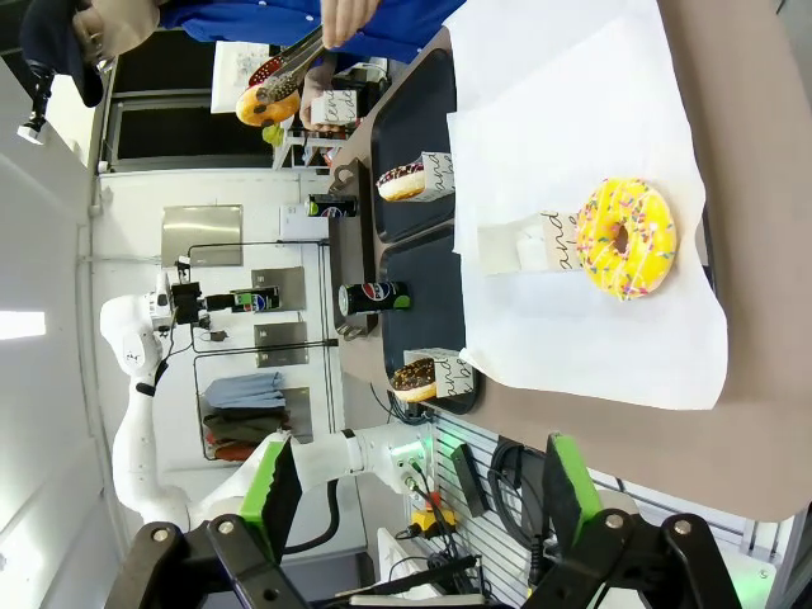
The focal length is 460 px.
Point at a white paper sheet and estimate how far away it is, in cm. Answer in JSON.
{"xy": [588, 117], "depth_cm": 34.4}
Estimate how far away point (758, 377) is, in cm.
24.2
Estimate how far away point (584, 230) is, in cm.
33.5
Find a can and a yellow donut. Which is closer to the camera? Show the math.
Can: pixel (359, 298), depth ~ 69.2 cm
Yellow donut: pixel (629, 273), depth ~ 29.5 cm
Comparison: 29.5 < 69.2
Closer: yellow donut
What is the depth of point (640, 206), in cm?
28.4
